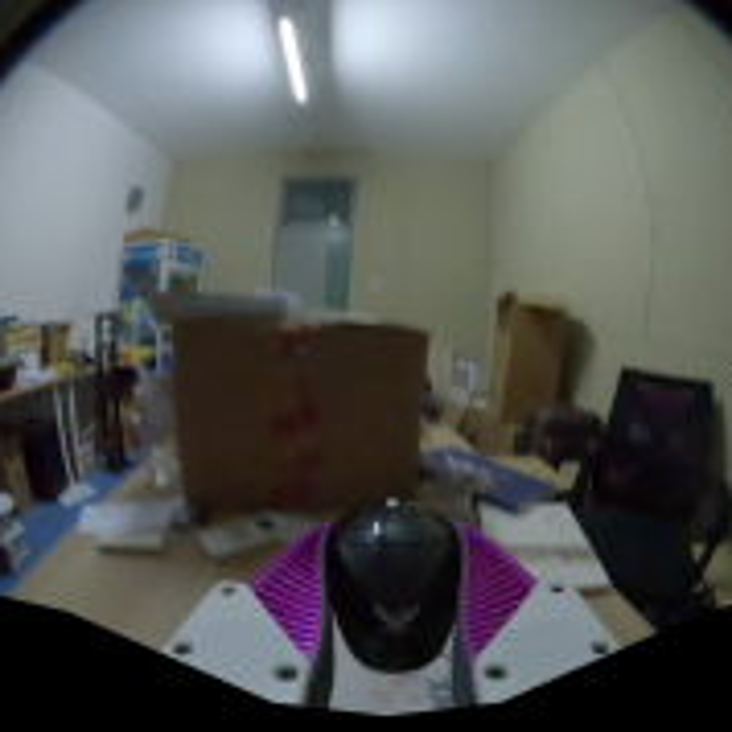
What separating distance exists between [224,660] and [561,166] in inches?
121.65

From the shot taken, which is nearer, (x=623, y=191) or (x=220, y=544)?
(x=220, y=544)

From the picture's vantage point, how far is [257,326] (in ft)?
1.751

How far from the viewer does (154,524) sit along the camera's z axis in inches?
18.35

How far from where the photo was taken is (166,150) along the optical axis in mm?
3235

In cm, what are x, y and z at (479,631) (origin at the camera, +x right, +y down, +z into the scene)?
(3.0, 7.1, 7.4)

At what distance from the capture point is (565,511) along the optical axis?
535 millimetres

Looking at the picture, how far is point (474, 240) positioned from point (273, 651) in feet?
14.002

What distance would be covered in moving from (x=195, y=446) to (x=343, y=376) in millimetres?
270

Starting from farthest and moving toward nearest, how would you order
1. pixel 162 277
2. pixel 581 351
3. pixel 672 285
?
pixel 162 277, pixel 581 351, pixel 672 285

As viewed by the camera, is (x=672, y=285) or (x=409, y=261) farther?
(x=409, y=261)

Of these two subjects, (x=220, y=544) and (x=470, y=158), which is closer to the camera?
(x=220, y=544)

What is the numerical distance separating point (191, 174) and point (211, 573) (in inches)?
186.77

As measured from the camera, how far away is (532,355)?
205.9 centimetres

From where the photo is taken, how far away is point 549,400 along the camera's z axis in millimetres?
2077

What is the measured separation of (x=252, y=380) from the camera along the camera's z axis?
0.535 metres

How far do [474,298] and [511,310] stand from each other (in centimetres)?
193.9

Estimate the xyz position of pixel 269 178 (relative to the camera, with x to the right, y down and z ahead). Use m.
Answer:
(-1.162, -2.223, 3.740)

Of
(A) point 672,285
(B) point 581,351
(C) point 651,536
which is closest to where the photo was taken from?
(C) point 651,536

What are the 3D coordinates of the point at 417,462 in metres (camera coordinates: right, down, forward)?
(0.089, 0.168, 0.610)

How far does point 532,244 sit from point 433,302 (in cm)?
137.1

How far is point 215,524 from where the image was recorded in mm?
501

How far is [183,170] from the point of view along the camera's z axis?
367.4cm
